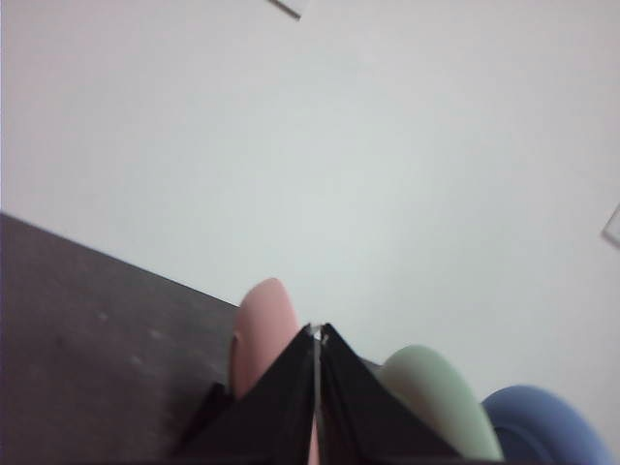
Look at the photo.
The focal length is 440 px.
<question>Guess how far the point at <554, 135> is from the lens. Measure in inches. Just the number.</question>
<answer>33.4</answer>
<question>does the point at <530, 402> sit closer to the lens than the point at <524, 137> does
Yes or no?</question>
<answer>Yes.</answer>
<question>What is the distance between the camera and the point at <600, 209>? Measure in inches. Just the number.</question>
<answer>36.2</answer>
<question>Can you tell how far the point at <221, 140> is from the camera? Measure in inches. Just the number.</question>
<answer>27.5</answer>
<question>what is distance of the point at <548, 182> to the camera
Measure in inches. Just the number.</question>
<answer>34.3</answer>
